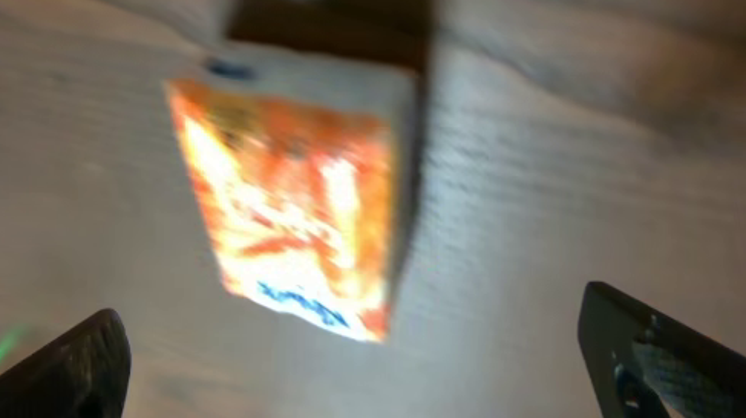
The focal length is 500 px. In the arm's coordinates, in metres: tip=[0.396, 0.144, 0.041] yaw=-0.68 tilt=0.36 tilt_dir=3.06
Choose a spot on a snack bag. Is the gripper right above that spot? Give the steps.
Snack bag: at (296, 120)
Going straight down, the gripper lands at: (389, 189)
Gap right in the image ≈ -0.015 m
Gap up in the image ≈ 0.031 m
Image right, in the arm's axes = (cos(yaw), sin(yaw)) = (cos(-0.68), sin(-0.68)) = (0.778, -0.629)
Image up, in the arm's axes = (-sin(yaw), cos(yaw)) = (0.629, 0.778)
Move = gap right * image right + gap up * image up = -0.015 * (0.778, -0.629) + 0.031 * (0.629, 0.778) = (0.008, 0.034) m
Goal = tip + move = (0.396, 0.144) + (0.008, 0.034) = (0.404, 0.178) m
Distance to move = sqrt(0.008^2 + 0.034^2) = 0.035 m
Lined up (within 0.02 m)? 0.035 >= 0.02, so no
